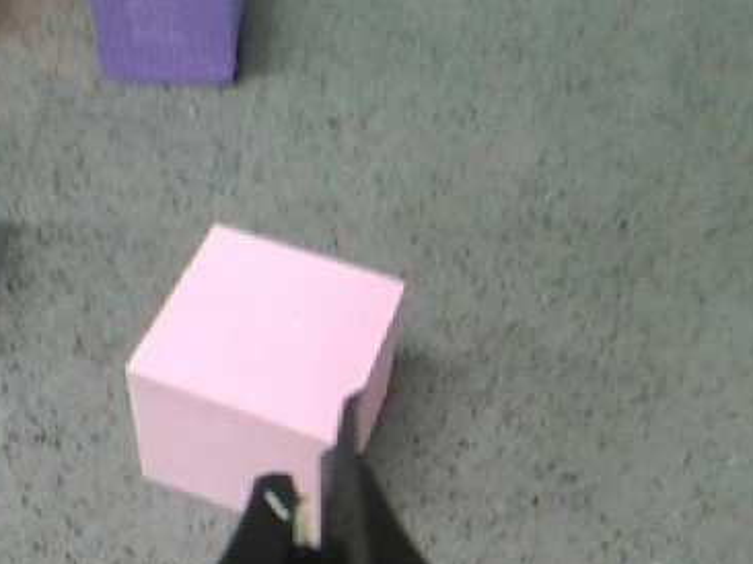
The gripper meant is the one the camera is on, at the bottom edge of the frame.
Query: For the next grasp on the pink cube @ 270,330, shift left or shift right?
Result: Left
Query: how far do I still have to push forward to be even with the pink cube @ 270,330
Result: Approximately 16.1 cm
